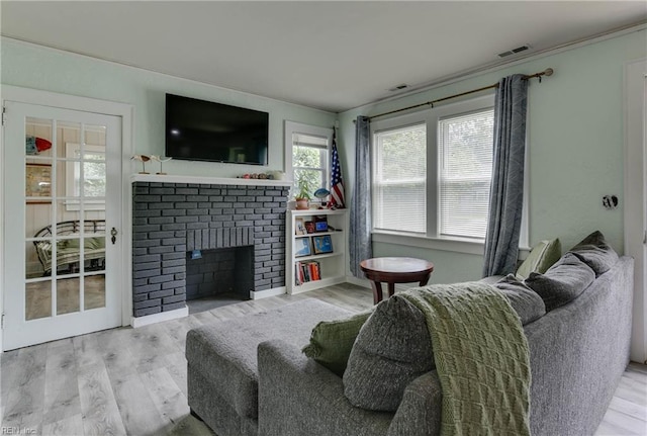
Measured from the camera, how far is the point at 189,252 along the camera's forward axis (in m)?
3.91

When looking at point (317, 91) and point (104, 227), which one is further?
point (317, 91)

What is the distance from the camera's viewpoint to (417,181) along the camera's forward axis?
160 inches

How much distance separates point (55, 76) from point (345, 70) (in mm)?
2584

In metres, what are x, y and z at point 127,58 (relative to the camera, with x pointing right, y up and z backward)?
(-1.79, 1.46, -3.11)

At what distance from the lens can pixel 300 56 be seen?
305 cm

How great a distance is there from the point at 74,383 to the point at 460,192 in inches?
144

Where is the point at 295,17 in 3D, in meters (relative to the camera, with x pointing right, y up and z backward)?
(-0.20, 1.42, -2.40)

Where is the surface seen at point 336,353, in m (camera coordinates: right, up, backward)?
(0.04, -0.46, -1.15)

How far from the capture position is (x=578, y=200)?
279cm

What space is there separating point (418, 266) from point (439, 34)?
1.90m

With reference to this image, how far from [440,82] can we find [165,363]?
3.72m

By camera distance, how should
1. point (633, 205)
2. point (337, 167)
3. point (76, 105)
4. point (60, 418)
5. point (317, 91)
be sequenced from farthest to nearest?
1. point (337, 167)
2. point (317, 91)
3. point (76, 105)
4. point (633, 205)
5. point (60, 418)

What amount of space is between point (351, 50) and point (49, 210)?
9.68 ft

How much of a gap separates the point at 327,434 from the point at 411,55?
3016 millimetres

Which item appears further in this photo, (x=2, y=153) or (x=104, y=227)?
(x=104, y=227)

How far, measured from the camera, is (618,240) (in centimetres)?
258

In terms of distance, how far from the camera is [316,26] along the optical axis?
253 centimetres

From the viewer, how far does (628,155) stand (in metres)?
2.52

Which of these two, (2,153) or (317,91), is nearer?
(2,153)

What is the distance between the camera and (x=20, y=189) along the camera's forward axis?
2785 mm

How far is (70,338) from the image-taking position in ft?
9.78

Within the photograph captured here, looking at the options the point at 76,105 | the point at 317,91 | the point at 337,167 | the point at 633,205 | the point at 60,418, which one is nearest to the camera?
the point at 60,418
